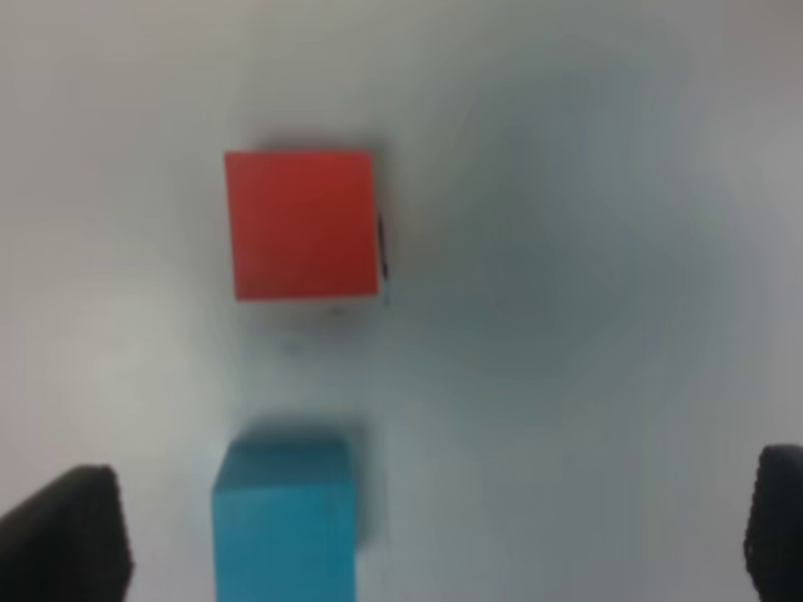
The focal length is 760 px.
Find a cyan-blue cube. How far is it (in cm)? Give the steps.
Pixel: (286, 521)
Endpoints: (212, 514), (356, 514)
Apparent size = 356 - 212 = 144 px
Actual size: about 4.0 cm
Distance from the camera = focal length * actual size / apparent size = 760 * 4.0 / 144 = 21.1 cm
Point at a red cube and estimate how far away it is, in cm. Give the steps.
Pixel: (301, 226)
Endpoints: (300, 148), (312, 298)
Apparent size = sqrt((312 - 300)^2 + (298 - 148)^2) = 150 px
Actual size: about 4.2 cm
Distance from the camera = focal length * actual size / apparent size = 760 * 4.2 / 150 = 21.3 cm
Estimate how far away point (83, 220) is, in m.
0.243
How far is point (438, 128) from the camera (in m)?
0.256
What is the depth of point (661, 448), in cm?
27.2
